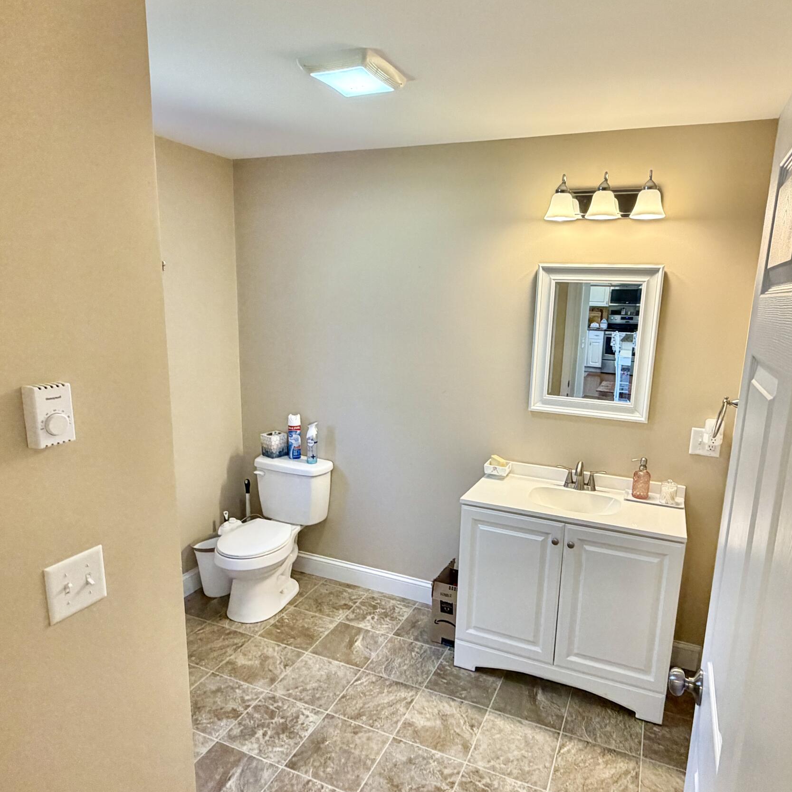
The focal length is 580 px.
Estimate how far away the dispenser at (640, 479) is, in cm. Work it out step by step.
Opposite edges: (643, 457), (639, 500)
Actual size ≈ 19.3 cm
Size in the image = √((643 − 639)² + (500 − 457)²) = 43 px
Distance = focal length × actual size ÷ size in the image = 580 × 19.3 ÷ 43 = 260.3 cm
